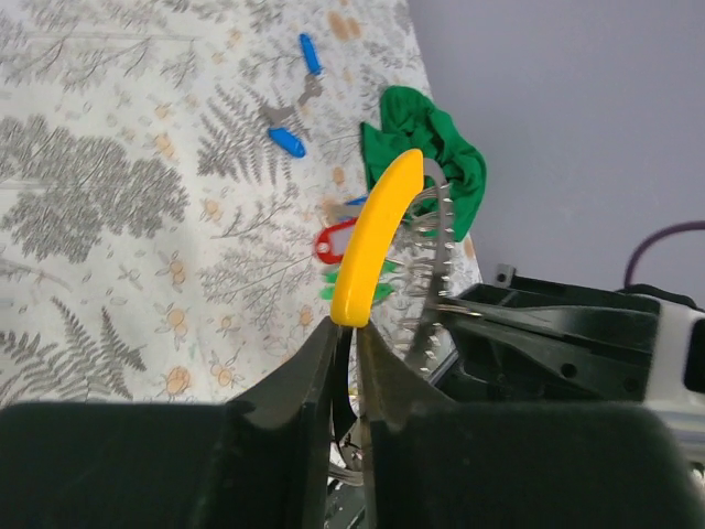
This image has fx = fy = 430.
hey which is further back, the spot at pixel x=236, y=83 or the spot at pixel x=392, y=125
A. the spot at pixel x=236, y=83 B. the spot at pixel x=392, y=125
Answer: B. the spot at pixel x=392, y=125
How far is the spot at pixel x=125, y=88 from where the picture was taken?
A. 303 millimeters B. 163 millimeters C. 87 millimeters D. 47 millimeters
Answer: A. 303 millimeters
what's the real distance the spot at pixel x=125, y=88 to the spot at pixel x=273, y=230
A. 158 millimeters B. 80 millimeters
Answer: A. 158 millimeters
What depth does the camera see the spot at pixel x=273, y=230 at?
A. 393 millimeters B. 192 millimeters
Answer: A. 393 millimeters
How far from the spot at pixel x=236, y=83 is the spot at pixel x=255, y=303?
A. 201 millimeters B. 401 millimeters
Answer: A. 201 millimeters
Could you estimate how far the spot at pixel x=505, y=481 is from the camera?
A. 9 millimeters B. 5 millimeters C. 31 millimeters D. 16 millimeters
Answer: C. 31 millimeters
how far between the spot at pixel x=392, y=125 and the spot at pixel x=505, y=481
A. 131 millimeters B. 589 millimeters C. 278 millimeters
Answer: B. 589 millimeters
